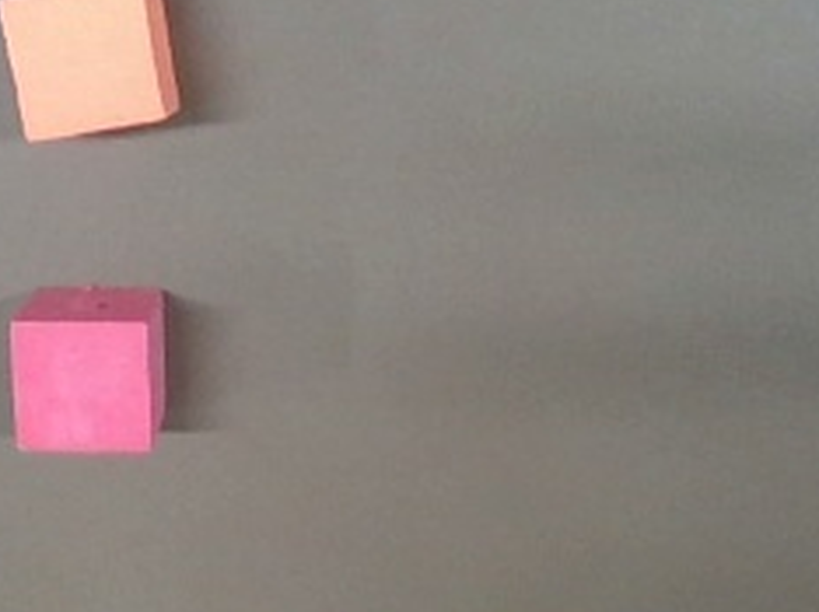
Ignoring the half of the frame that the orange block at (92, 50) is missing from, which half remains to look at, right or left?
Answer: left
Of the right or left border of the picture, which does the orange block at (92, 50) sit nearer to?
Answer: left
